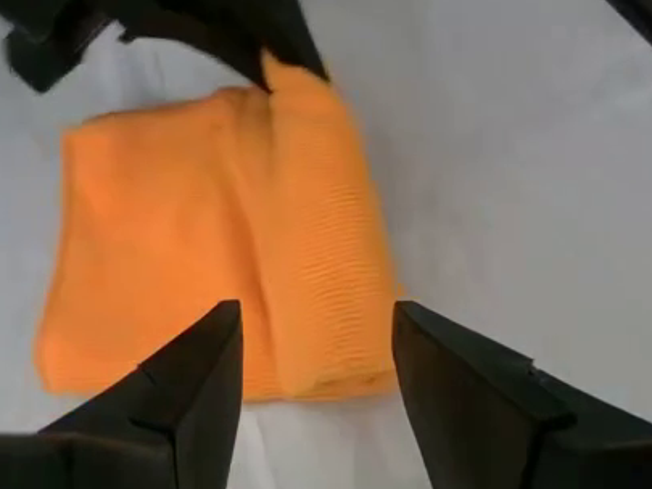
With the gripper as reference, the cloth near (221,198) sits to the left.
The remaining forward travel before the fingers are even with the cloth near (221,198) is 0.121 meters.
